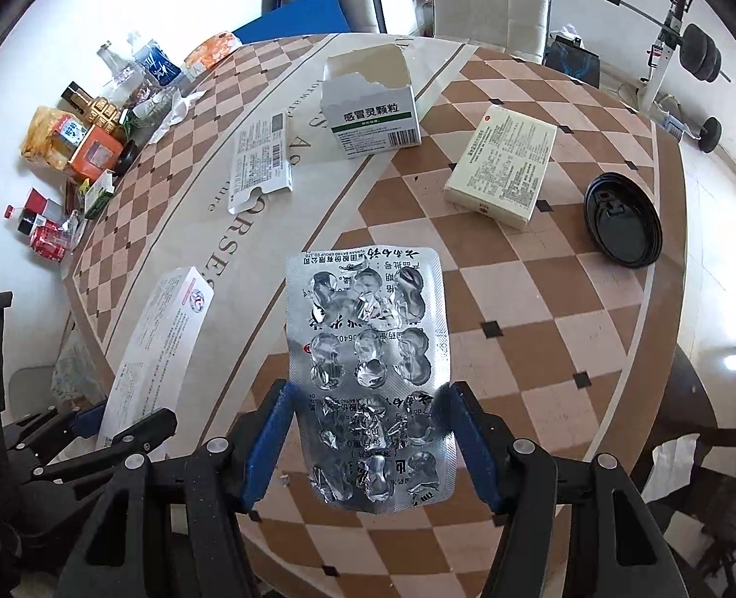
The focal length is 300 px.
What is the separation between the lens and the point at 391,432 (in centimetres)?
10.7

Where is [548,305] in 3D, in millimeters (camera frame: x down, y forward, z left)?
(4, 205, -139)

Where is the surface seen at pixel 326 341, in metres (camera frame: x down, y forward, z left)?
(0.016, 0.113, 0.016)

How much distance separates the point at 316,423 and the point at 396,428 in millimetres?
31

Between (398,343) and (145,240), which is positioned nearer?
(398,343)

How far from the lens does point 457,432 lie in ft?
0.312

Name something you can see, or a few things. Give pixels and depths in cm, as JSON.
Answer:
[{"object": "empty foil blister sheet", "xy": [369, 367], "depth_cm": 11.0}]

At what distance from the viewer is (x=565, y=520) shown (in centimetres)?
15.1

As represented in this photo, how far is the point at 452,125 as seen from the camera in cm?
27.5

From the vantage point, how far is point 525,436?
0.598 feet

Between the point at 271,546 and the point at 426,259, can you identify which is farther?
the point at 271,546

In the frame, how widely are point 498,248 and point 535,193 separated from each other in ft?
0.197

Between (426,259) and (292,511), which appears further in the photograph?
(292,511)

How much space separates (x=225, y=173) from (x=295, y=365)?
31.5 cm

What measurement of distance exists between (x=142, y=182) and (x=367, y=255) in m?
0.504

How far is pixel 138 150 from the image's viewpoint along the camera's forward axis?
434mm

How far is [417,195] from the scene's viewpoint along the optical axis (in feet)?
0.842

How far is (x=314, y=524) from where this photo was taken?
19.3 centimetres
